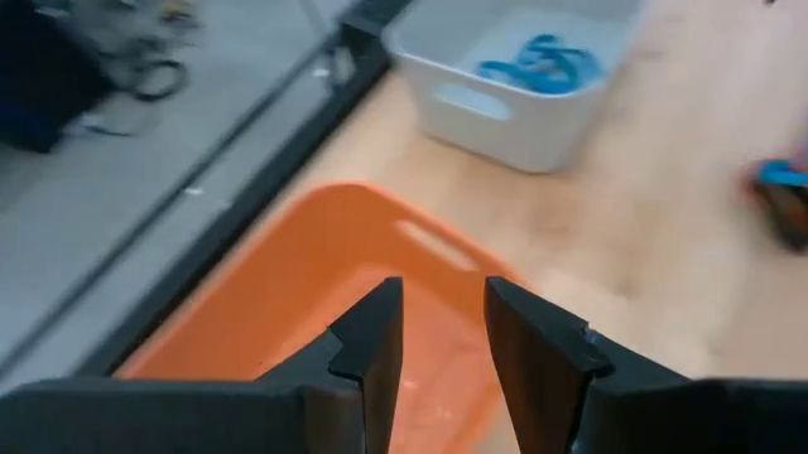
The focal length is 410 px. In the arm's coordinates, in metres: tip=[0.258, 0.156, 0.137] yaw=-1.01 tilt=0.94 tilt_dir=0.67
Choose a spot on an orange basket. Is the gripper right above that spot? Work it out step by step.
Orange basket: at (351, 238)
Going straight down, the gripper lands at: (464, 405)
Offset right in the image ~ -0.060 m
Offset up in the image ~ 0.090 m
Image right, in the arm's axes = (cos(yaw), sin(yaw)) = (cos(-1.01), sin(-1.01)) = (0.532, -0.847)
Image up, in the arm's axes = (-sin(yaw), cos(yaw)) = (0.847, 0.532)
Move = offset right * image right + offset up * image up = -0.060 * (0.532, -0.847) + 0.090 * (0.847, 0.532) = (0.044, 0.099) m
Goal = tip + move = (0.258, 0.156) + (0.044, 0.099) = (0.302, 0.255) m
Length of the move = sqrt(0.044**2 + 0.099**2) = 0.108 m
Lined up (within 0.02 m)? 0.108 >= 0.02, so no
